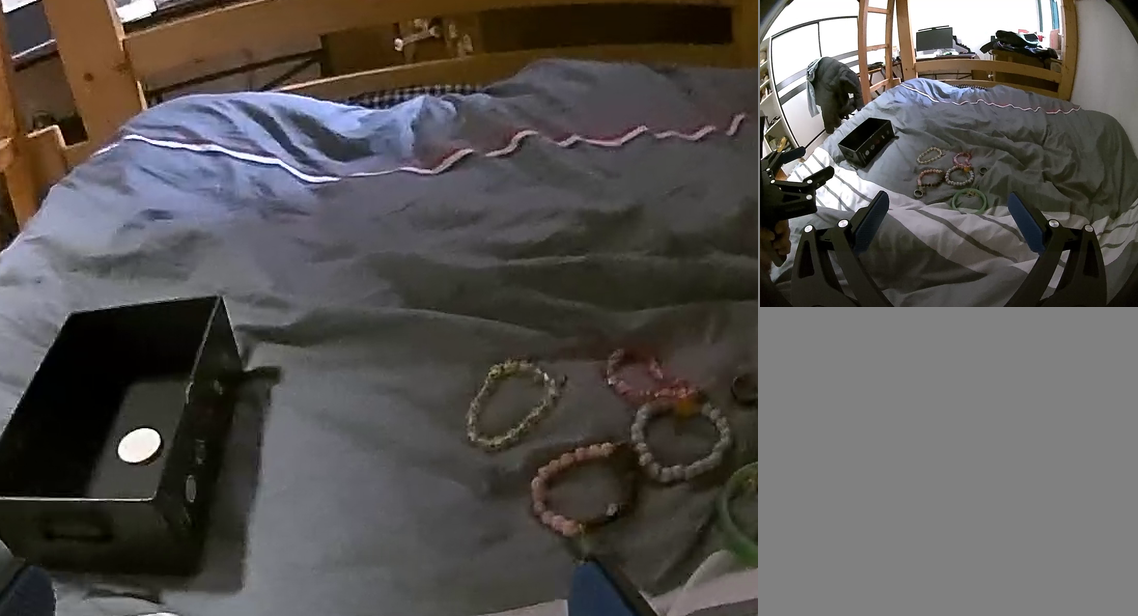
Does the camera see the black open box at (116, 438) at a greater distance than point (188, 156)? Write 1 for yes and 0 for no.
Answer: 0
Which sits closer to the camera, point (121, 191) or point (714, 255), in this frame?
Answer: Point (714, 255).
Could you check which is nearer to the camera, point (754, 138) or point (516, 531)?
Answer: Point (516, 531).
